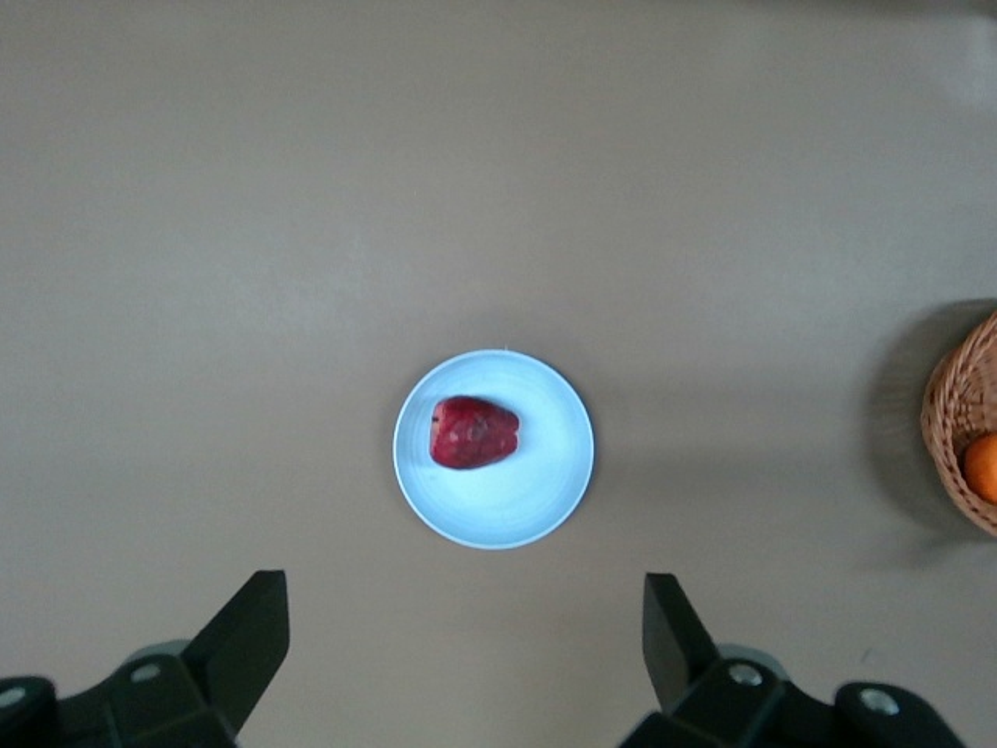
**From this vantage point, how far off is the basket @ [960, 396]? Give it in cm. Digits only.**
57.4

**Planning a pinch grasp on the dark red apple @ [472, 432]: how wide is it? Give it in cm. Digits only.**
8.1

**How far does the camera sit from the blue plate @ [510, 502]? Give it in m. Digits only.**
0.617

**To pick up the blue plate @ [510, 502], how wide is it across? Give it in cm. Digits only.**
19.8

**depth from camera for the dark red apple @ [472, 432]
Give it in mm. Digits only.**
558

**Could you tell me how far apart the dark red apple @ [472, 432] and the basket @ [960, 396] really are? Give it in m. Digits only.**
0.468

